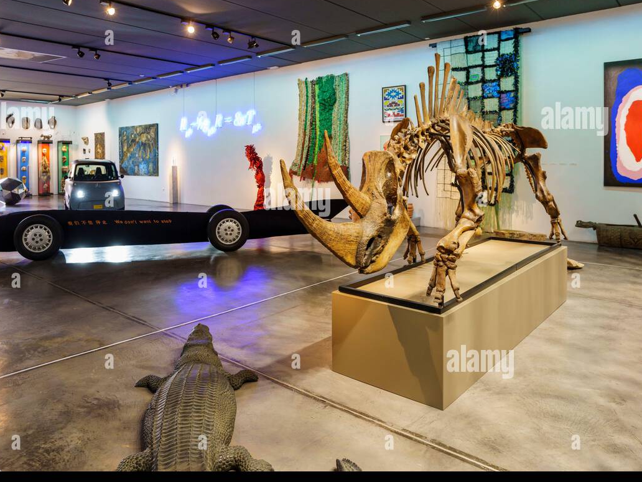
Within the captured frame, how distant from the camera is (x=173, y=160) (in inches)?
617

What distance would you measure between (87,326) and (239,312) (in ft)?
4.42

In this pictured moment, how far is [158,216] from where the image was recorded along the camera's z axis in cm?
710

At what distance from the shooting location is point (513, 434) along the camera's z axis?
2.59 meters

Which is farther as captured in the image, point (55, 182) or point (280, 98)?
point (55, 182)

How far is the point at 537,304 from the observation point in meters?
4.27

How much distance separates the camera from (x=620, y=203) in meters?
8.20

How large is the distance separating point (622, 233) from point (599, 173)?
1079mm

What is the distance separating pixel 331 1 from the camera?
758 cm

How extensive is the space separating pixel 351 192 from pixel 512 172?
726 cm

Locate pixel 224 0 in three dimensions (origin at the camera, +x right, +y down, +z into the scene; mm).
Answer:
(-1512, -3744, 7433)

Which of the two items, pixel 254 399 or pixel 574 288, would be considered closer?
pixel 254 399

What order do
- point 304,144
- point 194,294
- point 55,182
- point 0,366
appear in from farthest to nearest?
1. point 55,182
2. point 304,144
3. point 194,294
4. point 0,366

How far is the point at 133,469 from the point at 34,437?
2.69 ft

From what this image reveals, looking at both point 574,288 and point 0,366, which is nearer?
point 0,366

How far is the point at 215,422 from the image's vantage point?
2.22 meters

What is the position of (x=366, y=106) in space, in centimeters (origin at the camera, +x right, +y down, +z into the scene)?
(102, -301, 1090)

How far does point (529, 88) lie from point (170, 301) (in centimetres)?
740

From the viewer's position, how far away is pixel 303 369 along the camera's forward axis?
337 centimetres

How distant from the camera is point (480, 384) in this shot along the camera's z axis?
319 centimetres

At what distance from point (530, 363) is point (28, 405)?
3.27 metres

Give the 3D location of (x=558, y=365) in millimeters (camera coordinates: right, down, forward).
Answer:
(1651, 861, 3495)

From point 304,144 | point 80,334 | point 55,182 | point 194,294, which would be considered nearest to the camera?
point 80,334
